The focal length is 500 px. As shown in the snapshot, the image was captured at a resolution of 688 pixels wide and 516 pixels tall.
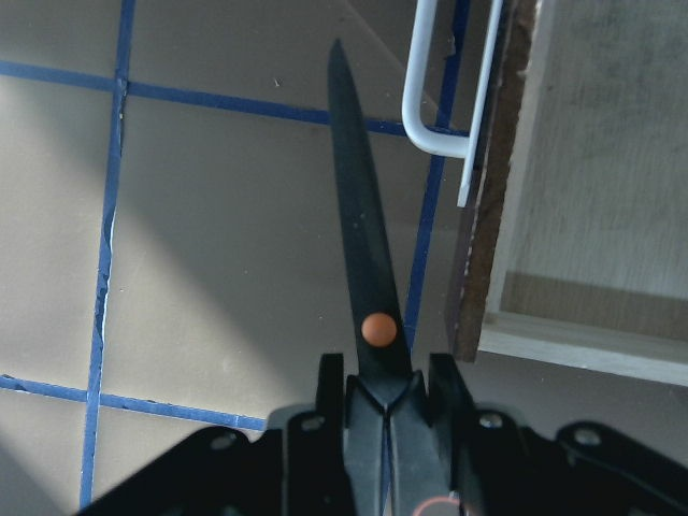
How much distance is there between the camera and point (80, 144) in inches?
14.36

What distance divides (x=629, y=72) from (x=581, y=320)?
170mm

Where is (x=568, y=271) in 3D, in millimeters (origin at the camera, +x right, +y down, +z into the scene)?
(154, 10, 348)

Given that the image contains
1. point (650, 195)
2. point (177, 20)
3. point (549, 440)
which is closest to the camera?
point (549, 440)

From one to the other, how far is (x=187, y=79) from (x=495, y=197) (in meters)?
0.244

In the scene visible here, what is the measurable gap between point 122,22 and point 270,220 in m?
0.179

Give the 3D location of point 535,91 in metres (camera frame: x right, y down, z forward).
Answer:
(0.129, -0.113, 0.342)

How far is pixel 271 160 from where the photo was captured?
361 millimetres

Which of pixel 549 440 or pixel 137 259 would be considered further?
pixel 137 259

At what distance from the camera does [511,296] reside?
0.353 meters

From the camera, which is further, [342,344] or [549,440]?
[342,344]

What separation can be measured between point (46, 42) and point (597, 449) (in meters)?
0.425

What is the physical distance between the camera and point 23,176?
368 millimetres

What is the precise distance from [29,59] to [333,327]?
0.298 meters

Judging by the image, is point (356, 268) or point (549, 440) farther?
point (356, 268)

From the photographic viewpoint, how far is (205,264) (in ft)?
1.204

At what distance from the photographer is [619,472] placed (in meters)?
0.093

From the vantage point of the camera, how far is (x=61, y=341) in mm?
373

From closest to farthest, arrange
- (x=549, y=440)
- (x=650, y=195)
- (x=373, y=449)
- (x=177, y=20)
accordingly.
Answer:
(x=549, y=440), (x=373, y=449), (x=650, y=195), (x=177, y=20)

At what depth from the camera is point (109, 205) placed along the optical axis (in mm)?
368

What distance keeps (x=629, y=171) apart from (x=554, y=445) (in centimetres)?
28.9

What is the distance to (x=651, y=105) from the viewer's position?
328 mm

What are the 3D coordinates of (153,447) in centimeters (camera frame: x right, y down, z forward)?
(-14.7, 14.4, 37.3)
